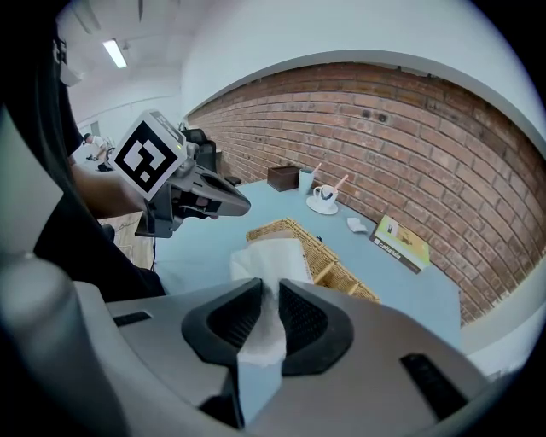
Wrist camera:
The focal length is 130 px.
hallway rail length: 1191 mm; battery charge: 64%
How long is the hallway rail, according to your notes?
1191 mm
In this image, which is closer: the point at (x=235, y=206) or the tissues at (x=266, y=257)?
the tissues at (x=266, y=257)
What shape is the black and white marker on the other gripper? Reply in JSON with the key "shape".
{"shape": "square"}
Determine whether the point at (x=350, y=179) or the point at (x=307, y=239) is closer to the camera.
the point at (x=307, y=239)
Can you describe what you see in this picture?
A gripper holds a white tissue over a wicker basket on a light blue table by a brick wall, with a cup, a yellow and green box and a second gripper bearing a black and white marker nearby.
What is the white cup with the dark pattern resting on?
It's resting on a white saucer.
